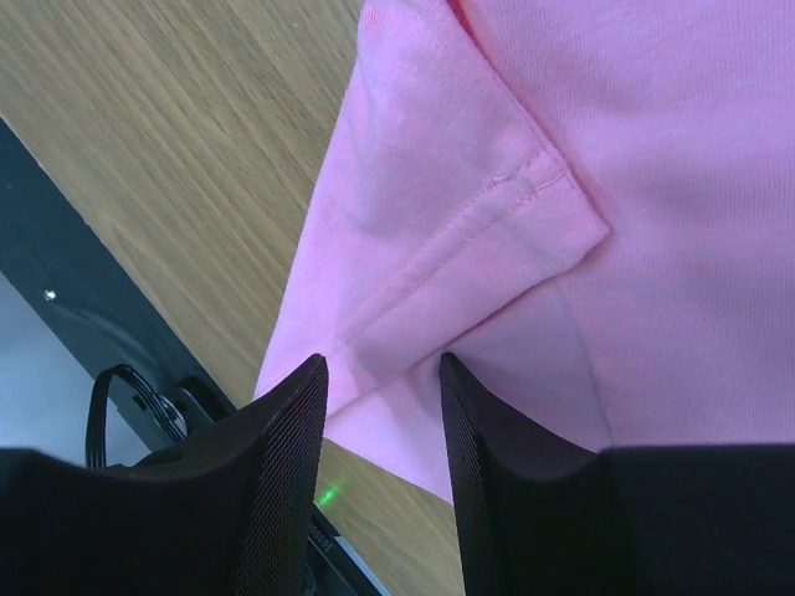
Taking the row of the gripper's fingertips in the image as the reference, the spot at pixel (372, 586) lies below it.
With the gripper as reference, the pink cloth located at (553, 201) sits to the right.
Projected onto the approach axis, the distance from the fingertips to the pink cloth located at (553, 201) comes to 6 millimeters.
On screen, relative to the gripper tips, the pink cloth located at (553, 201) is higher.
